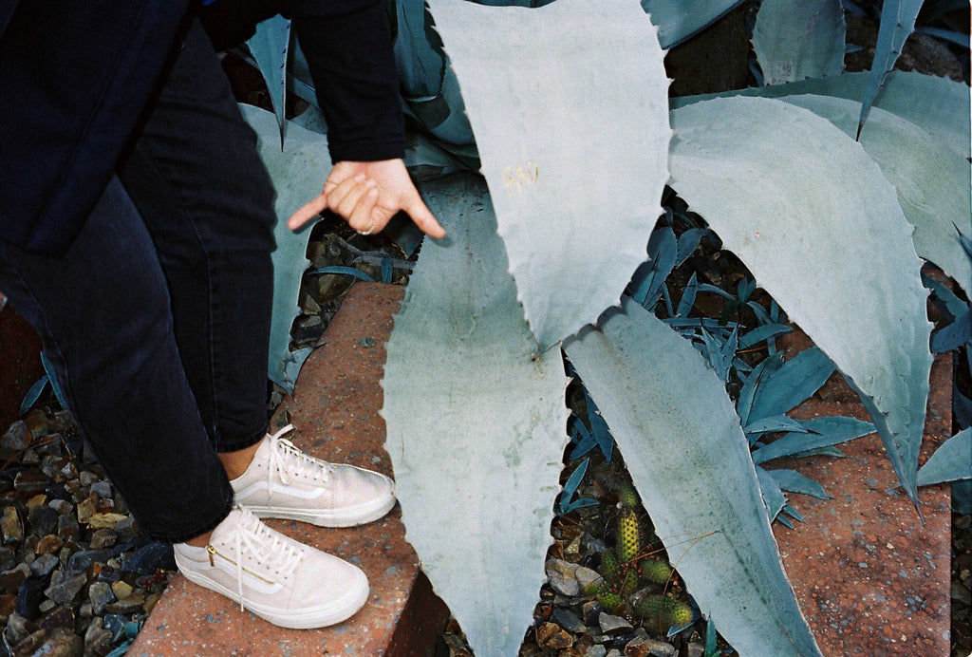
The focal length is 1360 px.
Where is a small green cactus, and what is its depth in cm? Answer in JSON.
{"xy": [663, 610], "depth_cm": 187.7}
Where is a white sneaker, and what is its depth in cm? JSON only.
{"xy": [274, 573], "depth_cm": 182.0}
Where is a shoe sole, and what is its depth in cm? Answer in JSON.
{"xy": [275, 613], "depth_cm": 180.9}
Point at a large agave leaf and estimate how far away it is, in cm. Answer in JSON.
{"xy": [819, 246], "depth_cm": 168.7}
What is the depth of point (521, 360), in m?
1.762
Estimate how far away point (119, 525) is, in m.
2.015
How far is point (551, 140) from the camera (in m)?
1.619
